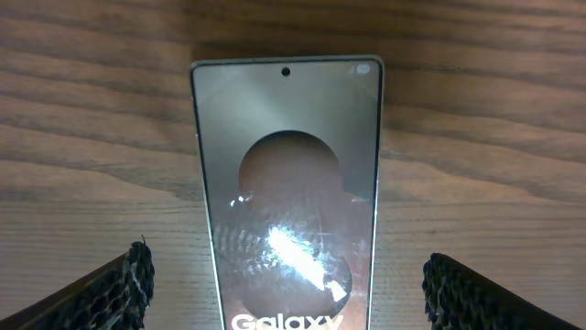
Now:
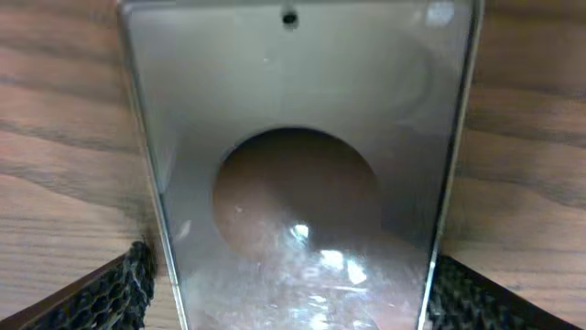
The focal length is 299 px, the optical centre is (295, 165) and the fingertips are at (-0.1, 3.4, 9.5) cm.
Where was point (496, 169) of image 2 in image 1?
[408, 153]
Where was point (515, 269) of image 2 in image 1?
[430, 218]
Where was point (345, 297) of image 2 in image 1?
[323, 240]
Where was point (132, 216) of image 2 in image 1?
[179, 196]
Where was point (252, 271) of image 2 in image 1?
[262, 227]
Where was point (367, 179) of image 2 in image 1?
[330, 161]
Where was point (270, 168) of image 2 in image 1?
[272, 157]
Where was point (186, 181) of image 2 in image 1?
[222, 167]
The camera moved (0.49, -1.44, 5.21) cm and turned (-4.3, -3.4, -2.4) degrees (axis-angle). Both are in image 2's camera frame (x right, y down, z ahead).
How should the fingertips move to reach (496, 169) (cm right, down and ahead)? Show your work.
Match in image 1: (408, 153)
Lens distortion: small
With the camera's turn undone = (408, 153) rotated by (4.3, 3.4, 2.4) degrees = (430, 135)
Parallax in x = 430 - 496 = -66 px
Pixels from centre = 430 - 295 = 135 px
Depth = (focal length * move right - pixels from centre * move ahead) / parallax = (299 * 0.49 - 135 * 5.21) / (-66) = (146.51 - 703.35) / (-66) = -556.84 / (-66) = 8.4 cm
Right of the camera = (x - centre x) * depth / focal length = (496 - 295) * 8.4 / 299 = 5.6 cm
Down from the camera = (y - centre y) * depth / focal length = (169 - 165) * 8.4 / 299 = 0.1 cm
Offset = (right, down, depth) - fingertips = (5.6, 0.1, 8.4) - (-0.1, 3.4, 9.5) = (5.7, -3.3, -1.1) cm
Between the fingers? no
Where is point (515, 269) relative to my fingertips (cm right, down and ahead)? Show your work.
Match in image 1: (430, 218)
Lens distortion: small
With the camera's turn undone = (430, 218) rotated by (4.3, 3.4, 2.4) degrees = (448, 202)
Parallax in x = 448 - 515 = -67 px
Pixels from centre = 448 - 295 = 153 px
Depth = (focal length * move right - pixels from centre * move ahead) / parallax = (299 * 0.49 - 153 * 5.21) / (-67) = (146.51 - 797.13) / (-67) = -650.62 / (-67) = 9.7 cm
Right of the camera: about 7.3 cm
Down from the camera: about 3.4 cm
Offset = (right, down, depth) - fingertips = (7.3, 3.4, 9.7) - (-0.1, 3.4, 9.5) = (7.4, 0.0, 0.2) cm
Between the fingers? no
